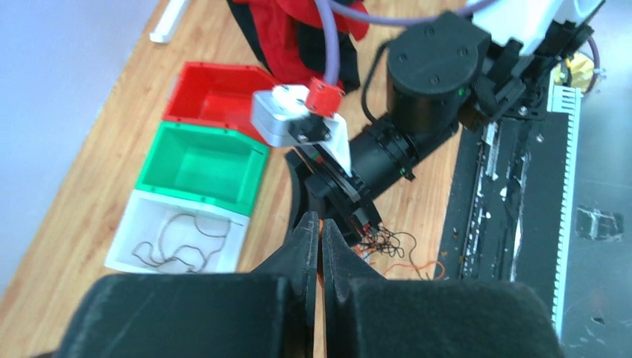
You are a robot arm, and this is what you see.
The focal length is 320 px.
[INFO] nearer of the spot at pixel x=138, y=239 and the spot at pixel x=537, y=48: spot at pixel x=537, y=48
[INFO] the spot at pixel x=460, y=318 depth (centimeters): 3
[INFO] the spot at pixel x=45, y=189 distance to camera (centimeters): 60
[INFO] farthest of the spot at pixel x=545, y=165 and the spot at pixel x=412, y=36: spot at pixel x=545, y=165
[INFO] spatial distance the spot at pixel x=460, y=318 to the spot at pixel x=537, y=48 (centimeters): 54
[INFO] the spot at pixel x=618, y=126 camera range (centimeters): 49
